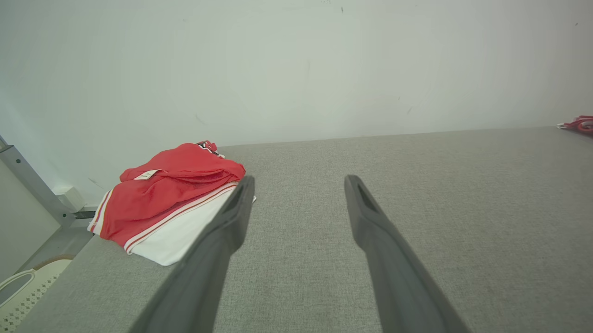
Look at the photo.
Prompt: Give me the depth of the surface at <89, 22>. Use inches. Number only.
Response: 20.0

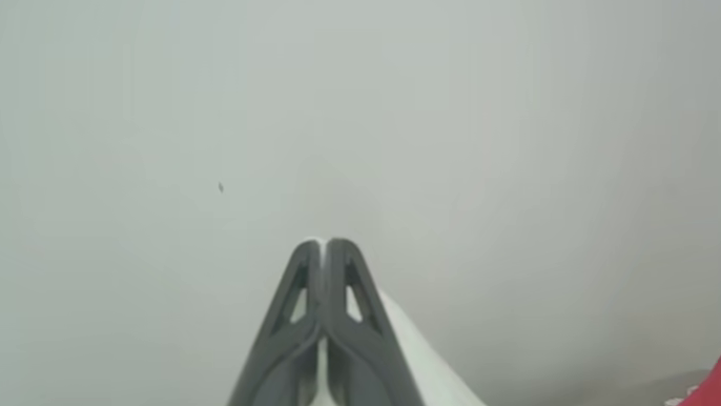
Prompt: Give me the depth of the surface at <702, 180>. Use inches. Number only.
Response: 29.4

